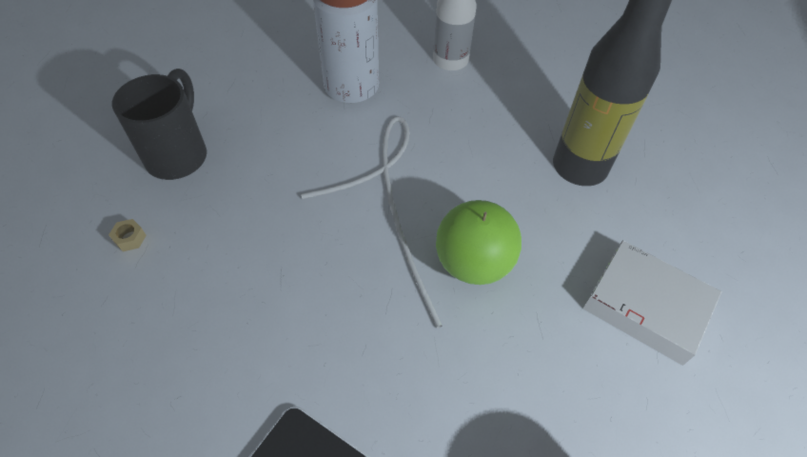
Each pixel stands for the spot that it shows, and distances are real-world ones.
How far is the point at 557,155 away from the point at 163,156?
1.303ft

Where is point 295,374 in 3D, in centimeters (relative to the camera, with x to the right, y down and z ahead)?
(-9.0, 12.1, 47.3)

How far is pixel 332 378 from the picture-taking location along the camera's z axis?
47.2cm

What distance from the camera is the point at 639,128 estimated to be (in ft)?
2.10

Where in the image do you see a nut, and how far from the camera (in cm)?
[125, 229], 54.4 cm

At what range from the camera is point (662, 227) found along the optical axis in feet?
1.85

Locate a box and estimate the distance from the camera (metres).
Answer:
[654,303], 0.489 metres

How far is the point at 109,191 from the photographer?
57.6 centimetres

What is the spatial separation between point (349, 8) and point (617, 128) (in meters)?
0.28

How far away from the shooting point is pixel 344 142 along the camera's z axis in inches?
24.40

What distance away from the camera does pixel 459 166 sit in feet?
1.98

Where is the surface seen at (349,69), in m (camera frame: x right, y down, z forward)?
(-0.057, -0.169, 0.606)

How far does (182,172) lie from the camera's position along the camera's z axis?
0.58 meters

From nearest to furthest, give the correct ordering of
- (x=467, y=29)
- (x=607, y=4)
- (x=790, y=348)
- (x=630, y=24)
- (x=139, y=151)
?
(x=630, y=24), (x=790, y=348), (x=139, y=151), (x=467, y=29), (x=607, y=4)

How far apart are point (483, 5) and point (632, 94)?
0.34m

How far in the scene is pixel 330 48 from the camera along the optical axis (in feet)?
1.93

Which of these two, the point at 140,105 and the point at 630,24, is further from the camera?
the point at 140,105

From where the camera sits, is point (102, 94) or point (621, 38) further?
point (102, 94)

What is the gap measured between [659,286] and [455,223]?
189mm
